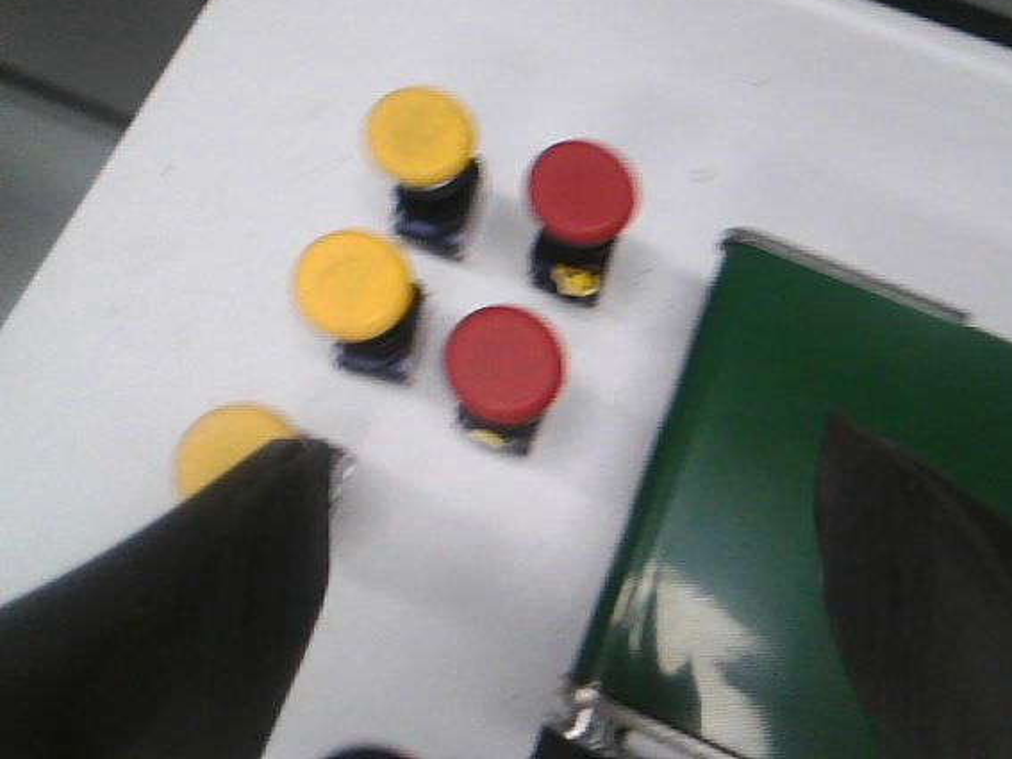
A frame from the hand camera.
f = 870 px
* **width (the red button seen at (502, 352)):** 3.6 centimeters
